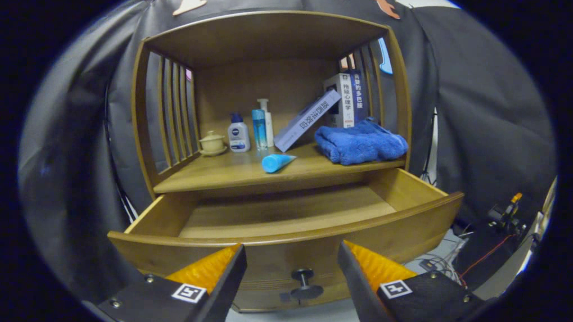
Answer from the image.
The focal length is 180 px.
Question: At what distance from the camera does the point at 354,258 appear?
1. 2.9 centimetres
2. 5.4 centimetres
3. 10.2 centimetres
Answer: 3

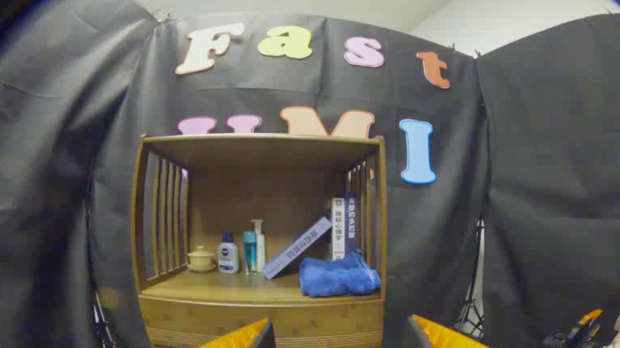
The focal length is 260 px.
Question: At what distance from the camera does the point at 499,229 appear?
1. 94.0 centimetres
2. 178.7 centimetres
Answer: 1

